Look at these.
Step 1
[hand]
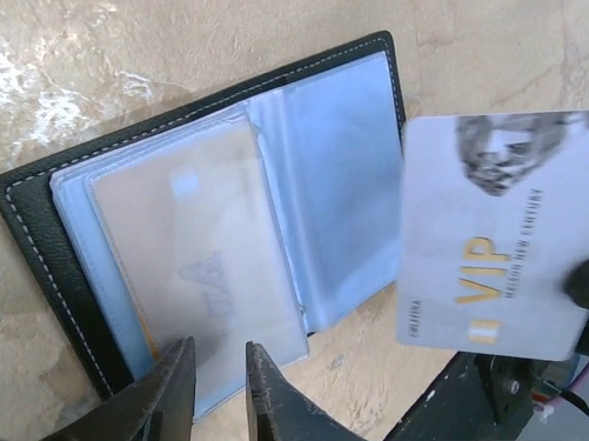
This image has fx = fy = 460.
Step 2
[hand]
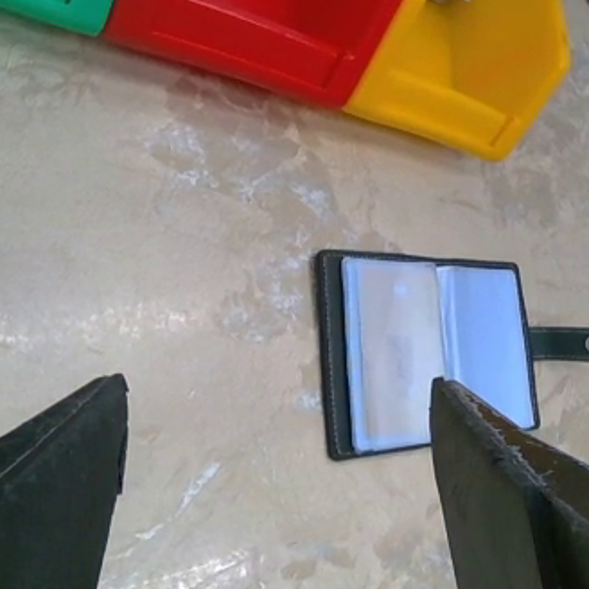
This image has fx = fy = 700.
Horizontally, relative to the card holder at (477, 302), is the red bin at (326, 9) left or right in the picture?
Left
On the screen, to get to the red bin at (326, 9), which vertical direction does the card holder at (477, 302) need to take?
Up
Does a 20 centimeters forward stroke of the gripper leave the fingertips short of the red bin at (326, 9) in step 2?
Yes
